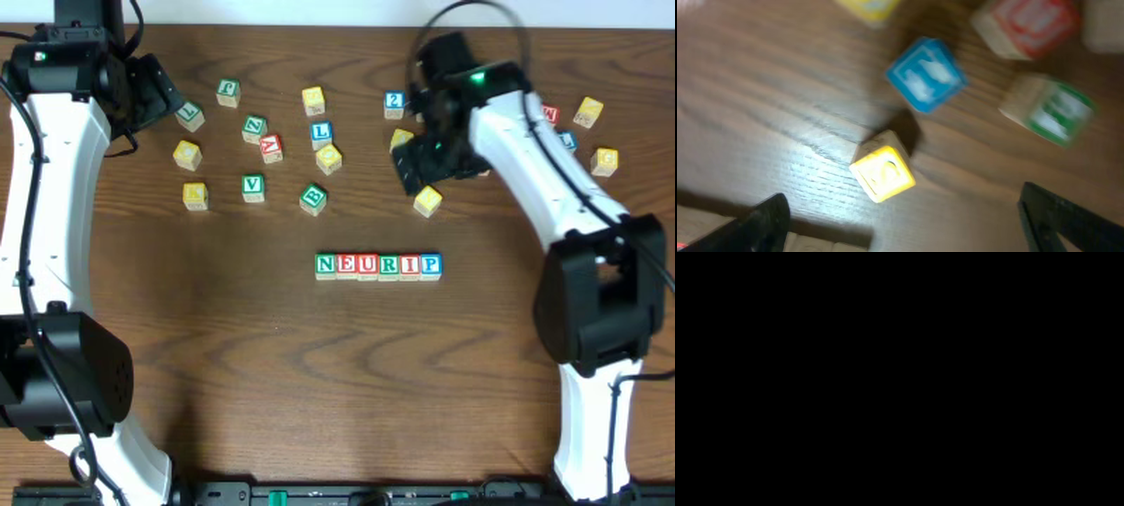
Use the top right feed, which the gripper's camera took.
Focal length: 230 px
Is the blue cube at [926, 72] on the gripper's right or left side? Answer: right
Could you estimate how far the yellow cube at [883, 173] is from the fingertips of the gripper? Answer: 4.3 centimetres
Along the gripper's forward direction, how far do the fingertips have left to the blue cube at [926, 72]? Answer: 5.0 centimetres
